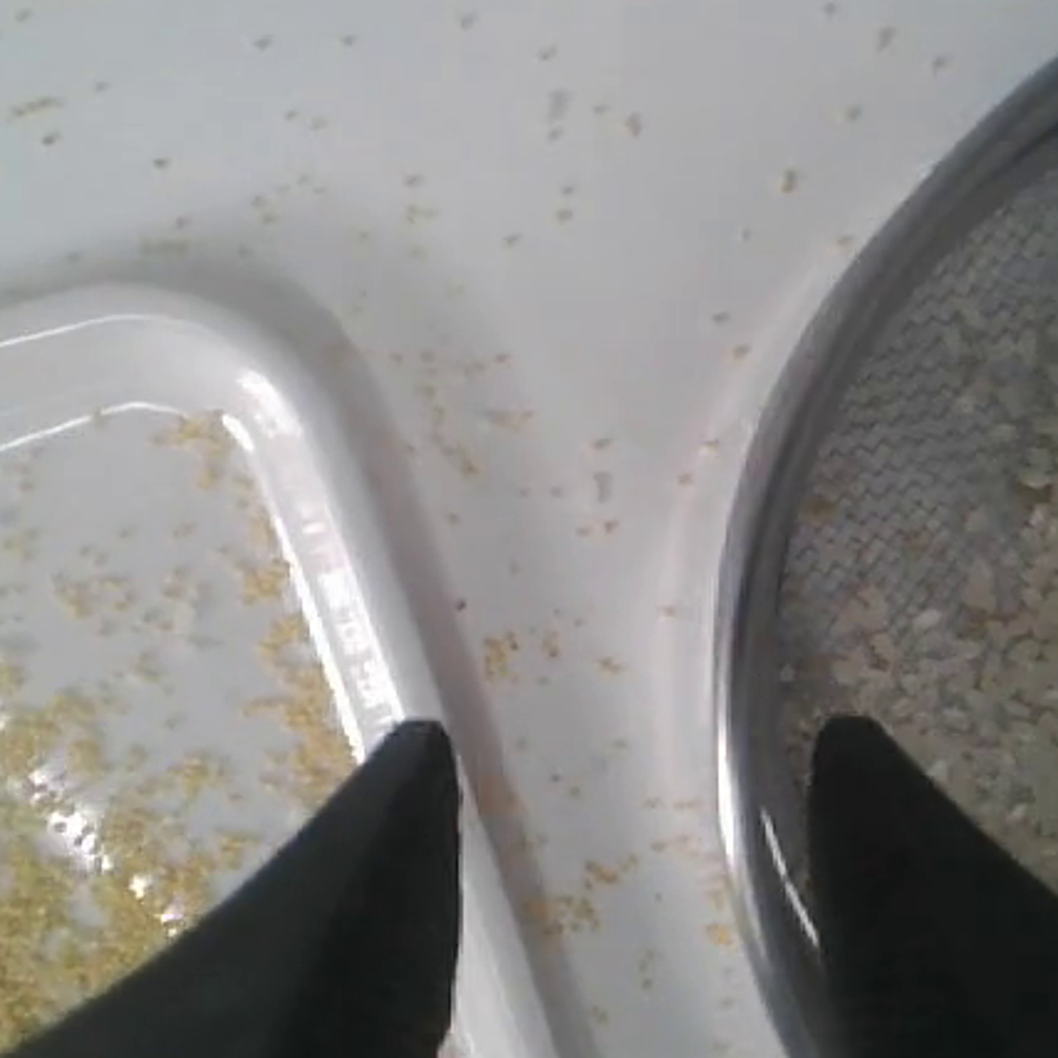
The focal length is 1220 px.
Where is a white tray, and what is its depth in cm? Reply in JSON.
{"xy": [87, 543], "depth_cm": 19.3}
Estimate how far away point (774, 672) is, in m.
0.195
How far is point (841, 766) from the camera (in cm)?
10.3
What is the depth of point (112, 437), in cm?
19.3
